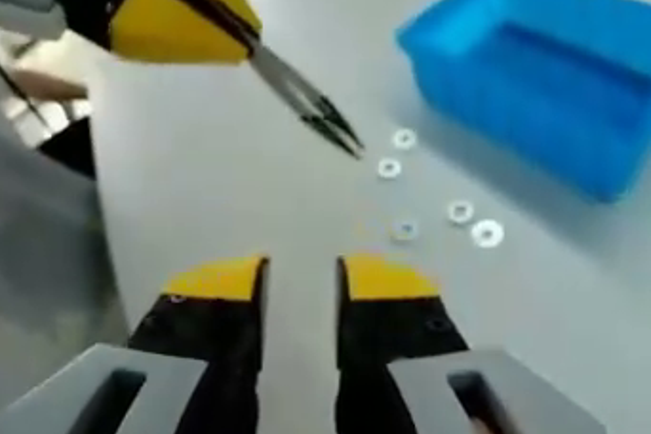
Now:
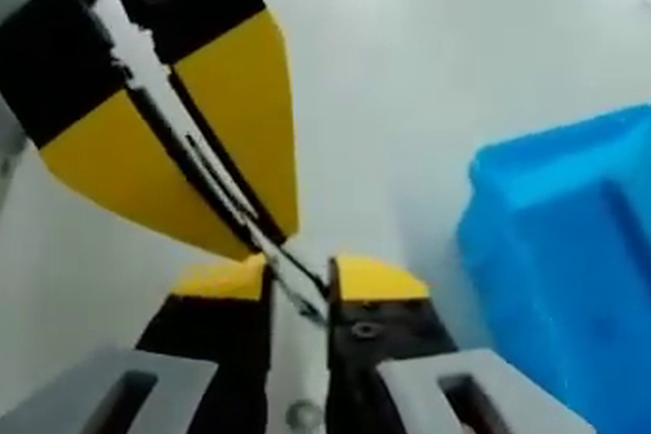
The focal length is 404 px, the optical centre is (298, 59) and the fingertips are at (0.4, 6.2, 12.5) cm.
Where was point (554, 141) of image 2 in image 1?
[442, 8]
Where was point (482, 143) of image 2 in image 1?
[394, 28]
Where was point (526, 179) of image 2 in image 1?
[442, 38]
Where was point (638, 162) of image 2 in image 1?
out of view
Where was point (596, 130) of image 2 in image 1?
out of view
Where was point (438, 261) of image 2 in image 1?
[418, 111]
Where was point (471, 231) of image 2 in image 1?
[425, 81]
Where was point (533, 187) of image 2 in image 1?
[451, 41]
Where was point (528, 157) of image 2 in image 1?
[431, 24]
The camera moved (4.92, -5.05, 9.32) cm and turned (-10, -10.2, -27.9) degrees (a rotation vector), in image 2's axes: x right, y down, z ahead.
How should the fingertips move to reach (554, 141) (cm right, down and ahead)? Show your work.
Match in image 1: (442, 8)
Lens distortion: too large to triangulate
Depth by eye ≈ 14.2 cm
Right of the camera ≈ 10.7 cm
Down from the camera ≈ 3.5 cm
Offset = (right, down, depth) - fingertips = (10.7, 3.5, 14.2) - (0.4, 6.2, 12.5) = (10.3, -2.7, 1.7) cm
Between the fingers? no
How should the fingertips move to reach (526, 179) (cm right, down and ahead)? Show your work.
Match in image 1: (442, 38)
Lens distortion: too large to triangulate
Depth by eye ≈ 15.3 cm
Right of the camera ≈ 10.1 cm
Down from the camera ≈ 5.3 cm
Offset = (right, down, depth) - fingertips = (10.1, 5.3, 15.3) - (0.4, 6.2, 12.5) = (9.7, -0.9, 2.8) cm
Between the fingers? no
